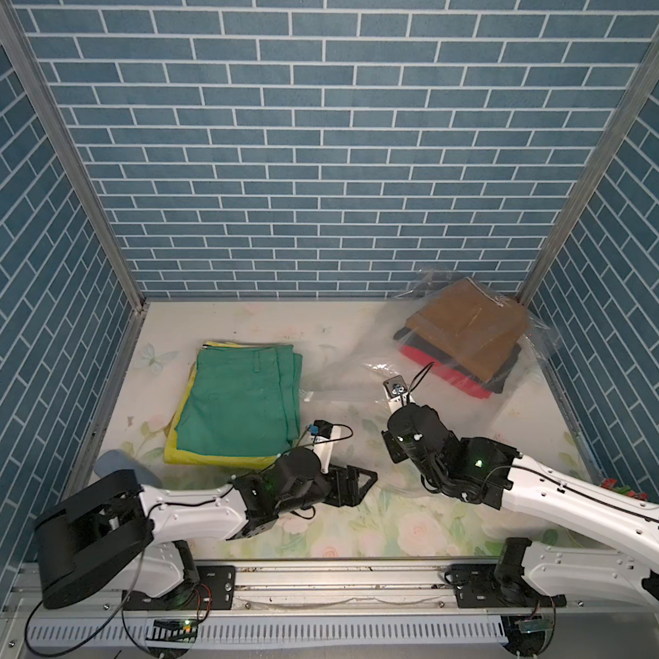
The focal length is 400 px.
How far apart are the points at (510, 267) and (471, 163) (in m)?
0.39
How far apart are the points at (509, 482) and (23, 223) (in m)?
0.95
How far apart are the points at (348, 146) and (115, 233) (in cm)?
65.2
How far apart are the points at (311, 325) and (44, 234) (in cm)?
67.1
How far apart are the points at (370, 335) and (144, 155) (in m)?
0.72
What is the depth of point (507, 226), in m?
1.08
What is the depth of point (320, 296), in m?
1.26
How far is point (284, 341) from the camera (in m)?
1.13
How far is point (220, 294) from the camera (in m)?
1.26
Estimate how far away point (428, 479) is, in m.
0.59
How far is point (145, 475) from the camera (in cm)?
89.0
